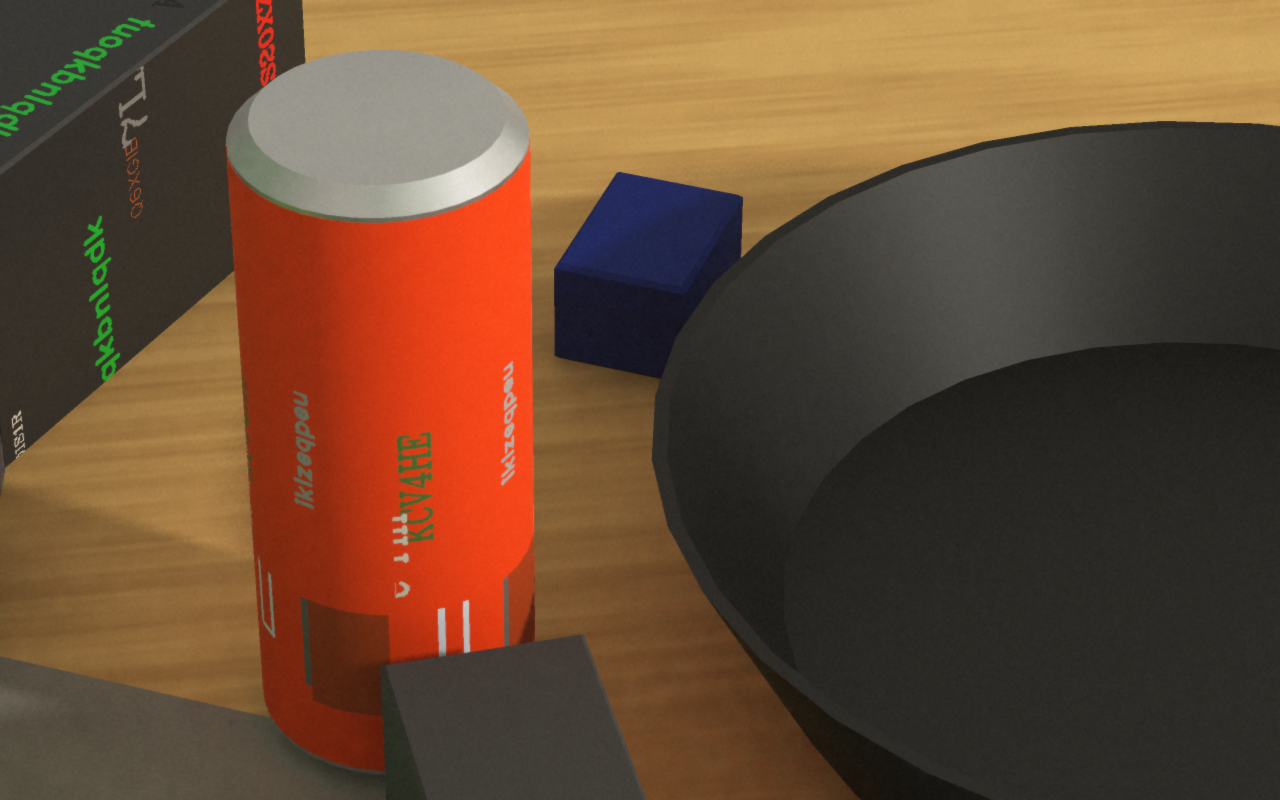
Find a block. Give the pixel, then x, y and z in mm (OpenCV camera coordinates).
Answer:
(641, 271), at (0, -28, 784)

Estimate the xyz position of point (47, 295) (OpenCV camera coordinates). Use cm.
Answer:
(-12.5, -2.2, 76.0)

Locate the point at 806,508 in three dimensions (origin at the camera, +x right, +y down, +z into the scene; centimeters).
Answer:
(3.5, 2.3, 75.0)

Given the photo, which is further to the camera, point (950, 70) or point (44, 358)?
point (950, 70)

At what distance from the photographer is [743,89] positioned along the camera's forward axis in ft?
2.937

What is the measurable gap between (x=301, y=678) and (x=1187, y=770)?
169 mm

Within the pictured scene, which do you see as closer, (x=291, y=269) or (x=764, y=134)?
(x=291, y=269)

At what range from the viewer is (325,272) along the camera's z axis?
616mm

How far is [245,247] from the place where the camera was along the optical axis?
0.627 m

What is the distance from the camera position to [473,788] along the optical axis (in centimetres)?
62.0

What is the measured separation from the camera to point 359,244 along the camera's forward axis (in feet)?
2.006

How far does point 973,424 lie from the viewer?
30.50 inches

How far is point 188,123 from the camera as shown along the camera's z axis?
0.790m

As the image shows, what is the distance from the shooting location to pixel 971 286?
788 mm

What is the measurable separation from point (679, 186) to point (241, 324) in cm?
19.0

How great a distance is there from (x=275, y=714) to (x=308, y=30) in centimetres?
27.4

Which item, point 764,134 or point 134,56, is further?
point 764,134

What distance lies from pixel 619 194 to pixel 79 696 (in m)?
0.180
